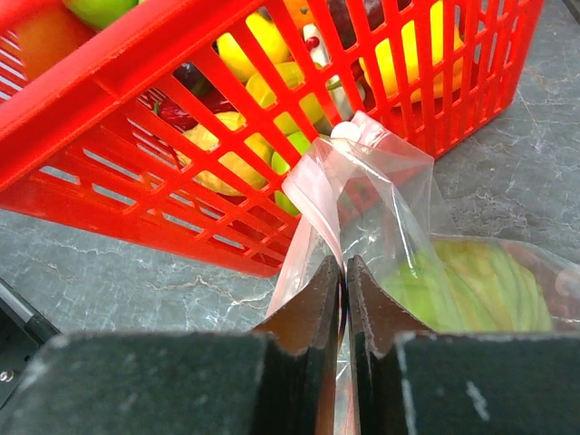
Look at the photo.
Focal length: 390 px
Q: Select the object closer to the gripper's fingertips: the bag near (478, 285) or the basket near (72, 163).
A: The basket
Q: Keeping the yellow pepper near (457, 41) fixed, does the gripper need to slide rightward to come in line with it?
A: Yes
Q: In this wrist-camera image, is the yellow pepper near (457, 41) closer to the camera than the basket near (72, 163) or farther from it?
A: Farther
Q: In the camera image, is the yellow pepper near (457, 41) up or down from the bag near (478, 285)?
A: Up
